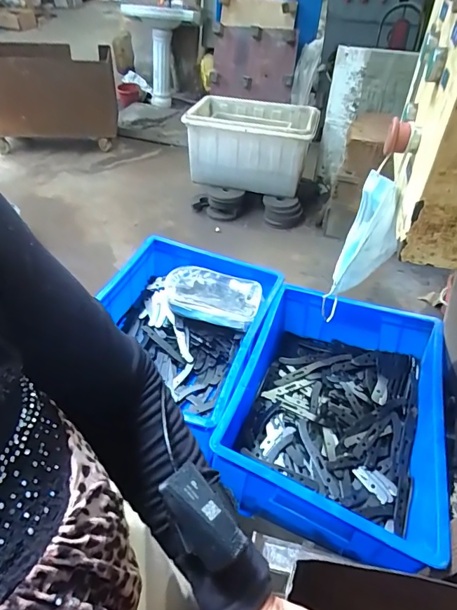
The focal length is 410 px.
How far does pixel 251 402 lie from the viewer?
715mm

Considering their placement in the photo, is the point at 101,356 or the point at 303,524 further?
the point at 303,524

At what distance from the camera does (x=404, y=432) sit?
2.172ft

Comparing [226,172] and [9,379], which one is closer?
[9,379]

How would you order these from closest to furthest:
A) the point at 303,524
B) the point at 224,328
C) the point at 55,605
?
the point at 55,605 < the point at 303,524 < the point at 224,328

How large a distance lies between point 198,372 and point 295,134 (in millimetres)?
1617

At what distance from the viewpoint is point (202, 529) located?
0.29m

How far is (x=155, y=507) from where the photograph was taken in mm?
326

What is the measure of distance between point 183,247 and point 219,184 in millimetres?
1508

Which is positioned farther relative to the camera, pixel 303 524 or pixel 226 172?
pixel 226 172

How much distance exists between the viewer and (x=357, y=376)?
73.5cm

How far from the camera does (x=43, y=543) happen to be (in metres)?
0.20

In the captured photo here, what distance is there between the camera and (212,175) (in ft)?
7.51

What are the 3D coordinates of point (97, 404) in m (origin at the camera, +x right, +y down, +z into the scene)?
(-0.090, 0.068, 0.283)

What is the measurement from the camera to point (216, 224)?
2326 millimetres

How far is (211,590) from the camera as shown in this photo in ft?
1.02

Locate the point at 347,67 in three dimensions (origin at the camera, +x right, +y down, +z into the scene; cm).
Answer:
(60.1, -120.0, 209.7)

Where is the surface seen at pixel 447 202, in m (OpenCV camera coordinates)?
(0.198, -0.093, 0.376)

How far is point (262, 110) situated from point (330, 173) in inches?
20.18

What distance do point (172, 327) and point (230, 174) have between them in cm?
160.3

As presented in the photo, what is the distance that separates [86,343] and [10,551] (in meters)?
0.13

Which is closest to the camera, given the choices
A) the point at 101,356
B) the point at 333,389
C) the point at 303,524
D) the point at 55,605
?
the point at 55,605

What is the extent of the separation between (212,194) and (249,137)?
1.263 ft
